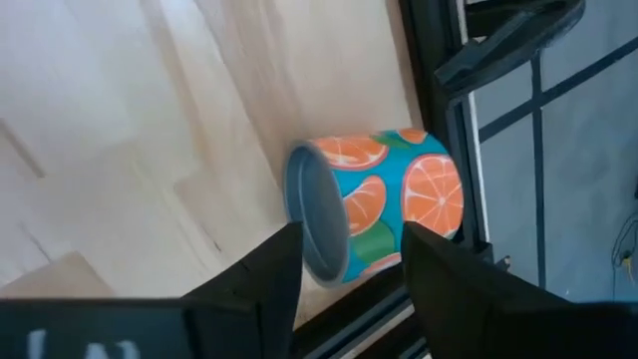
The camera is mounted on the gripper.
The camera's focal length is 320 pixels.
To center the small can on the gripper's axis, what sideways and vertical motion is required?
right by 0.2 inches, up by 0.7 inches
